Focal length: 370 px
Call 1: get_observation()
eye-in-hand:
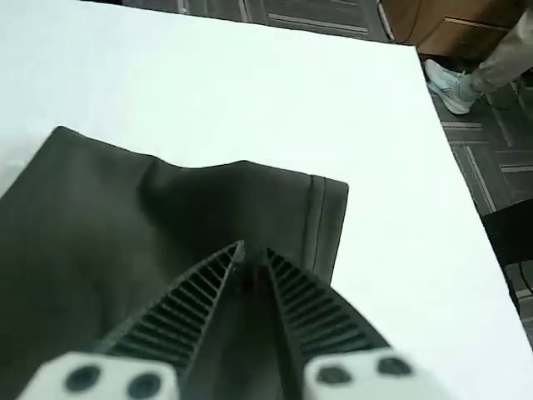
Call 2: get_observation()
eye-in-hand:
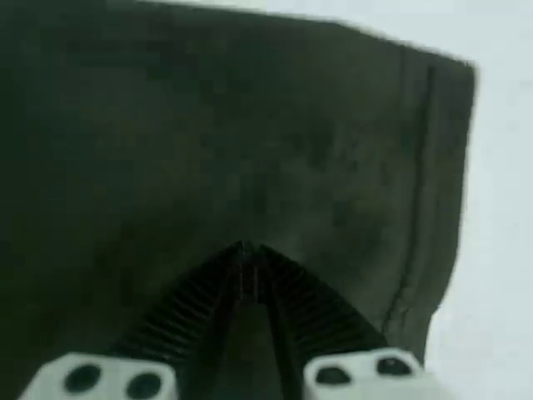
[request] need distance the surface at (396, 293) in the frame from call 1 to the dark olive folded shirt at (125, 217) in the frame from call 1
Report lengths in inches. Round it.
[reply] Somewhere around 9 in.
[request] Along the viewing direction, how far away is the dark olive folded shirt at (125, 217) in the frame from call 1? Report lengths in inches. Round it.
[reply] Looks like 10 in.
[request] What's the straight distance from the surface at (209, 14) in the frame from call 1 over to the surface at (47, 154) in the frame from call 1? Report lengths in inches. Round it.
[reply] Estimated: 46 in.
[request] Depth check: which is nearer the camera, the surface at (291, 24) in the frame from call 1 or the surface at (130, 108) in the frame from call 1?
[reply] The surface at (130, 108) in the frame from call 1, it seems.
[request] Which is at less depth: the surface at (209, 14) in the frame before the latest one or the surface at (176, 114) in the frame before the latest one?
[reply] The surface at (176, 114) in the frame before the latest one sits closer.
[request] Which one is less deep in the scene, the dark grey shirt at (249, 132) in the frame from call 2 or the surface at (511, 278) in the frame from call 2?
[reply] Pretty sure it's the dark grey shirt at (249, 132) in the frame from call 2.
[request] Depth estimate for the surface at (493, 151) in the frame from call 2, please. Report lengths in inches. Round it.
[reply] About 9 in from the camera.
